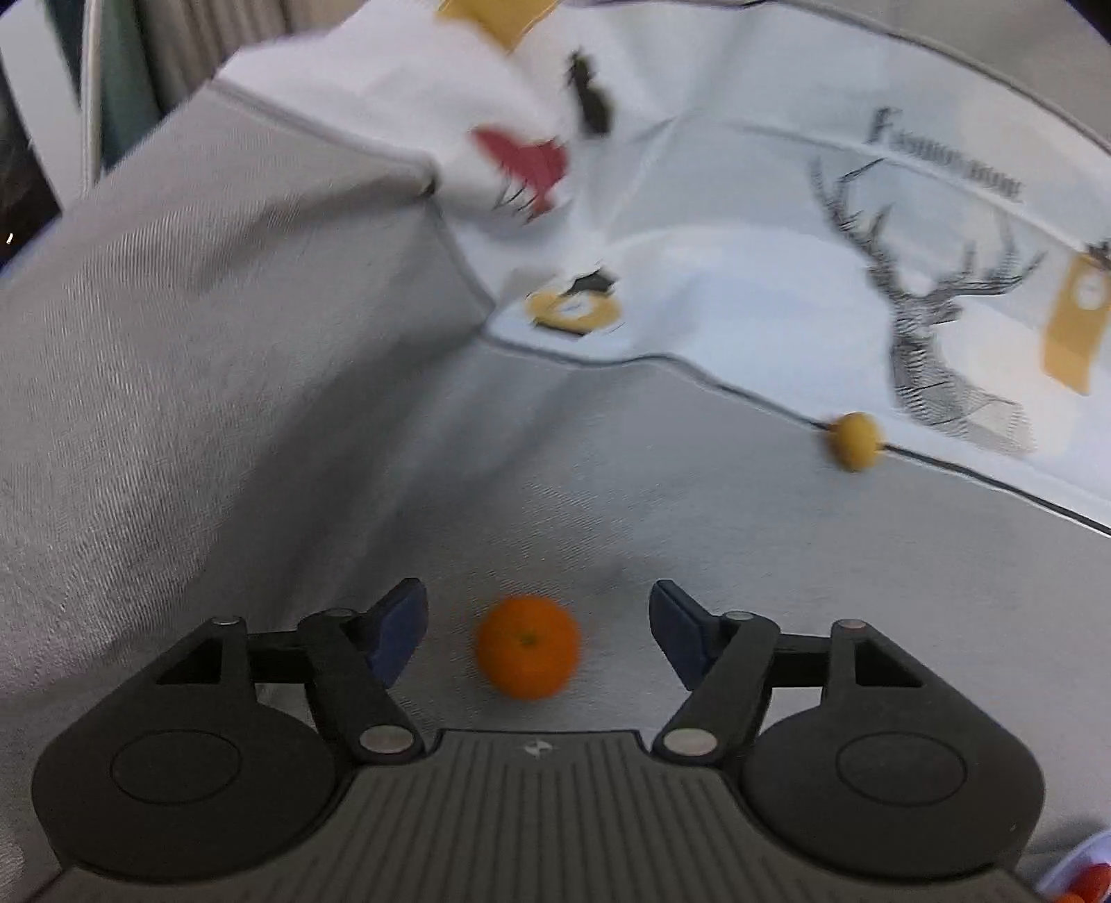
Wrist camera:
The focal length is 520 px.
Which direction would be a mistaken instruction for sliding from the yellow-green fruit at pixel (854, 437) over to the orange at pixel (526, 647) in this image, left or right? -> right
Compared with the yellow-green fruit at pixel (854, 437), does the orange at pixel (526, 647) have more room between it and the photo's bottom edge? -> no
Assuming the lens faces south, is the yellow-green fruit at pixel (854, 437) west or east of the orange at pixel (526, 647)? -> west
